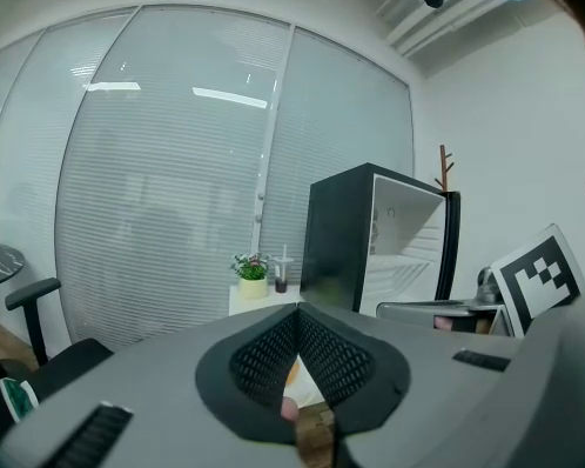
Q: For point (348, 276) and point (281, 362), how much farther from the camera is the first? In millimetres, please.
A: 343 millimeters
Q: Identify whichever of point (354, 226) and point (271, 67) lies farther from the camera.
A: Point (271, 67)
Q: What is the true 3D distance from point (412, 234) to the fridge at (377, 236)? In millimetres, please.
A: 147 millimeters
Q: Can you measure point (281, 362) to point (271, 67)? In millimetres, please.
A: 1179 millimeters
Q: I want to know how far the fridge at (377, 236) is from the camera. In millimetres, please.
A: 670 millimeters
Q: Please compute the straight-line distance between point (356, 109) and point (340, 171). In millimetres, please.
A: 453 millimeters
